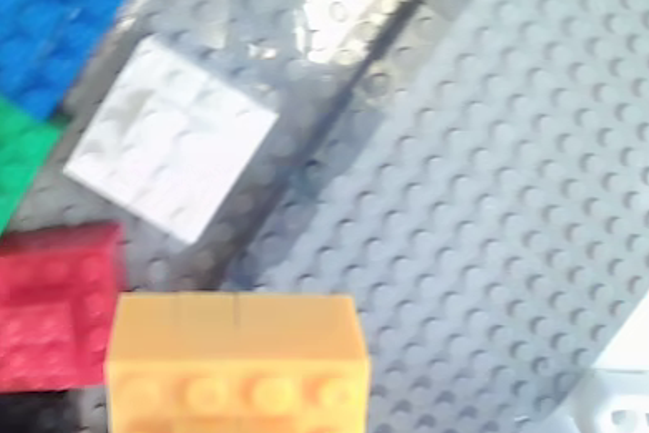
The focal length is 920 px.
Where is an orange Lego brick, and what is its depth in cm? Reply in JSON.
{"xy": [234, 402], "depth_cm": 11.5}
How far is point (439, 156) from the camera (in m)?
0.203
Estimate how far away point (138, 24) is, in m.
0.199
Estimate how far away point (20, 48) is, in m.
0.175
